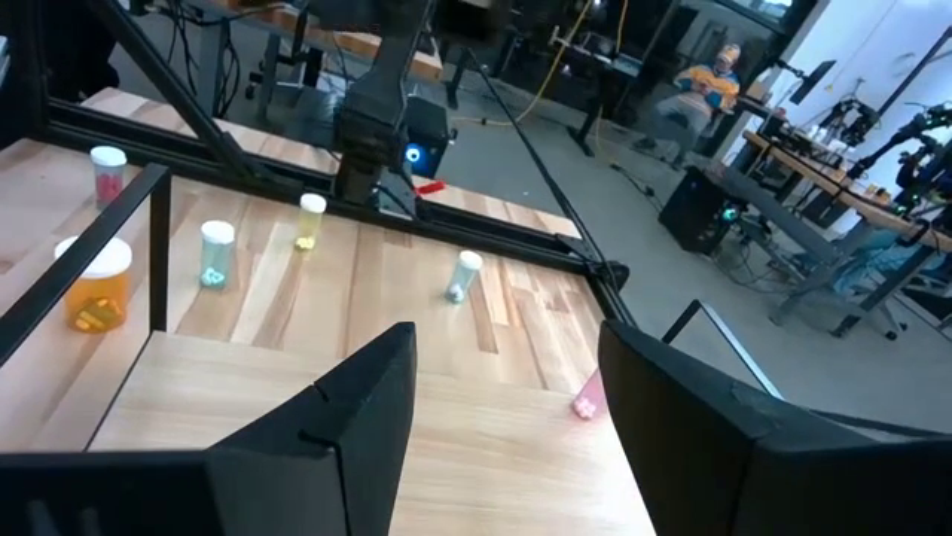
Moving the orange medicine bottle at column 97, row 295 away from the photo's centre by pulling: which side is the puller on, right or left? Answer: left
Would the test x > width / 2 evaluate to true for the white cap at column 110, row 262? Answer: no
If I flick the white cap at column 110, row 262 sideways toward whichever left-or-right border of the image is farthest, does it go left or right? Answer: right
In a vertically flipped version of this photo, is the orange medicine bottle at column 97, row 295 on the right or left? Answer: left
